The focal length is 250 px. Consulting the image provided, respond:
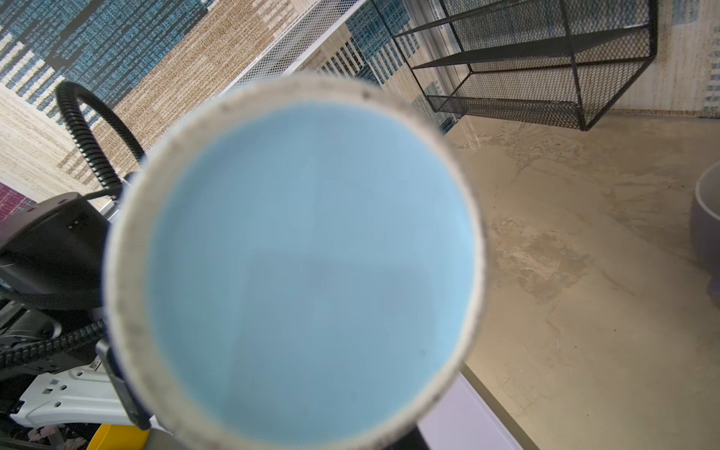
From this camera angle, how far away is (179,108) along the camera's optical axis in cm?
50.2

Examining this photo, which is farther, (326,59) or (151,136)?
(326,59)

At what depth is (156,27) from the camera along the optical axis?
0.45 m

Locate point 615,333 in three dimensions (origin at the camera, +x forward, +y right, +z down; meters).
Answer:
(0.257, 0.264, 0.106)

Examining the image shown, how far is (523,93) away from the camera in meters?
0.50

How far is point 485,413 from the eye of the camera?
280 mm

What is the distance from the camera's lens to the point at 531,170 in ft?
1.43

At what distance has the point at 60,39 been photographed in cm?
41.3

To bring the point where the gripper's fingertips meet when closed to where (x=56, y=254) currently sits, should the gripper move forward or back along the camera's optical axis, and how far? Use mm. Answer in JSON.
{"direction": "forward", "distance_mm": 74}

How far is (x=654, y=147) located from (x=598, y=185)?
77 millimetres

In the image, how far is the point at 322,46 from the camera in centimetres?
55.3

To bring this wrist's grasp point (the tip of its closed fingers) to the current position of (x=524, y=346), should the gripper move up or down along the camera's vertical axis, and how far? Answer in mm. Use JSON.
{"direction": "down", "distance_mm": 87}

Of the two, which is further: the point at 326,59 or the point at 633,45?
the point at 326,59

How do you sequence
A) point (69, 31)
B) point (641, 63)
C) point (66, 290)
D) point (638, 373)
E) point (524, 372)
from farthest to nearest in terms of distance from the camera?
1. point (69, 31)
2. point (641, 63)
3. point (524, 372)
4. point (638, 373)
5. point (66, 290)

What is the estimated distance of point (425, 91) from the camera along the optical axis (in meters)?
0.68

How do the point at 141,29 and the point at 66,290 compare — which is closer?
the point at 66,290

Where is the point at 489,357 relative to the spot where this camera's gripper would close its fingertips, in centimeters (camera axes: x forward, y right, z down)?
(21.8, 16.5, 10.6)

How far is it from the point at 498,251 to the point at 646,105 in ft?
1.00

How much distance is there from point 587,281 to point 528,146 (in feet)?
0.88

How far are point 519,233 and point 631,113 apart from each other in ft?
0.82

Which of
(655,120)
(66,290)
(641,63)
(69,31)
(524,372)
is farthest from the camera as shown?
(69,31)

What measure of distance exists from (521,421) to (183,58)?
725 mm

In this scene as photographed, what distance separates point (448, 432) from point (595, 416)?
0.463 ft

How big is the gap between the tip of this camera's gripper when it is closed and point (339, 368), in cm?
5.4

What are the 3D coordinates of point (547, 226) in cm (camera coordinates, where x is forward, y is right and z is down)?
(36.3, 27.5, 0.7)

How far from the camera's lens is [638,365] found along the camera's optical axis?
23.6cm

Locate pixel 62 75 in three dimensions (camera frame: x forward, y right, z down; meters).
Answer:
(0.428, -0.497, -0.231)
